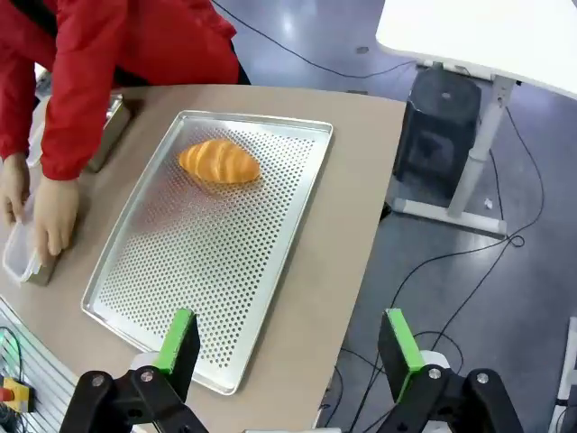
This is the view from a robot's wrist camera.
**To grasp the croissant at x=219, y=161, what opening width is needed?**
The physical width of the croissant at x=219, y=161 comes out to 7.0 centimetres.

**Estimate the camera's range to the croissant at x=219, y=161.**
The distance between the lens and the croissant at x=219, y=161 is 46.1 centimetres.

